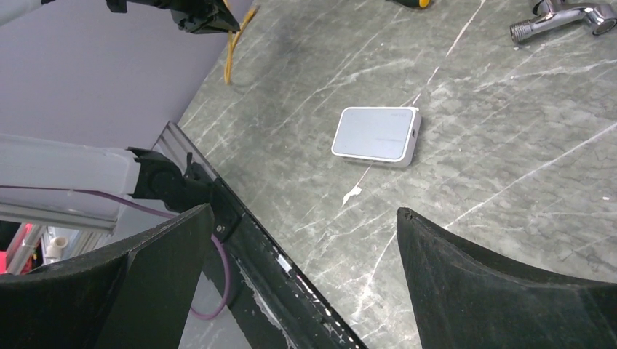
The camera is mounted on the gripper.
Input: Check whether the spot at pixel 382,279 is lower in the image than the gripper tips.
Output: Yes.
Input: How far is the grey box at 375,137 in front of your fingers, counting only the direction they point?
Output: The remaining forward travel before the fingers are even with the grey box at 375,137 is 20.1 cm.
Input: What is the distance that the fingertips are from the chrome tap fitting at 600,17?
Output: The chrome tap fitting at 600,17 sits 35.0 cm from the gripper's fingertips.
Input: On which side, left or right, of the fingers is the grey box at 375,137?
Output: With respect to the fingers, the grey box at 375,137 is located on the right.
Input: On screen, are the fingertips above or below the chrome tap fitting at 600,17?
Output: In the image, the fingertips are below the chrome tap fitting at 600,17.
